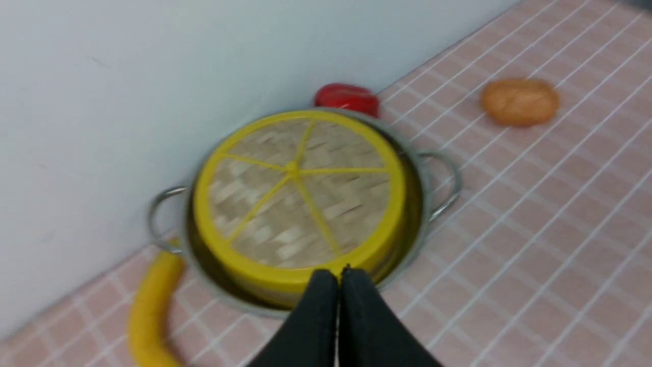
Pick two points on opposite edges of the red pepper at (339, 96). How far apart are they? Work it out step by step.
Real size ≈ 8.0 cm
Opposite edges: (317, 92), (379, 104)
Size in pixels = √((379 - 317)² + (104 - 92)²) = 63 px
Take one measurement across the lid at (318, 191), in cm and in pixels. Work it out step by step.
Real size ≈ 20.9 cm
Opposite edges: (196, 219), (402, 173)
Size in pixels = √((402 - 196)² + (219 - 173)²) = 211 px
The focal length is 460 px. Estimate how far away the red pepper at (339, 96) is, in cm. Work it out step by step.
Distance from the camera = focal length · real size / size in pixels = 460 · 8.0 / 63 = 58.4 cm
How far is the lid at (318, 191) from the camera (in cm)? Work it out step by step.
Distance from the camera = focal length · real size / size in pixels = 460 · 20.9 / 211 = 45.6 cm
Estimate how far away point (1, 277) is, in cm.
45.7
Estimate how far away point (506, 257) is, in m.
0.479
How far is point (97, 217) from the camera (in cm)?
48.7
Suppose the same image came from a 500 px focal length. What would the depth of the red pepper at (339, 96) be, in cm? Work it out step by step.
Distance from the camera = focal length · real size / size in pixels = 500 · 8.0 / 63 = 63.5 cm
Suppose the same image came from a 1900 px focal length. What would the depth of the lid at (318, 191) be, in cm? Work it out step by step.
Distance from the camera = focal length · real size / size in pixels = 1900 · 20.9 / 211 = 188.2 cm
